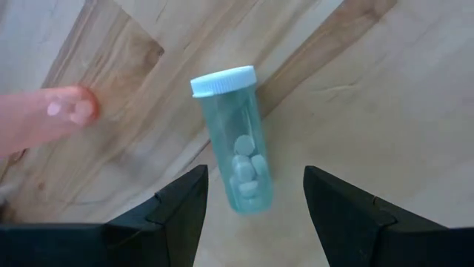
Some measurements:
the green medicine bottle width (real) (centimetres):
2.5
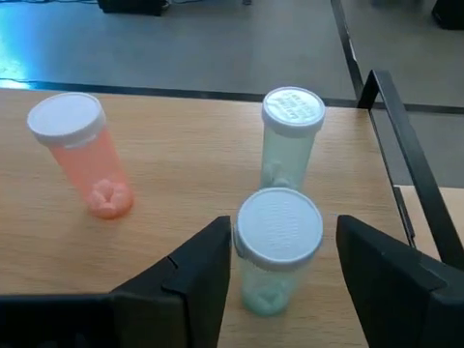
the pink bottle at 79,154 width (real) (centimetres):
2.4
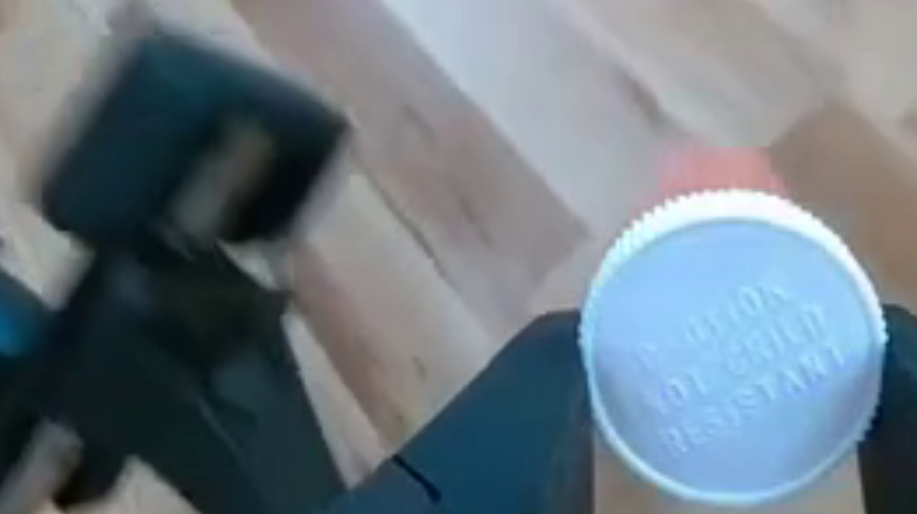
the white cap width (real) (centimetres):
2.5
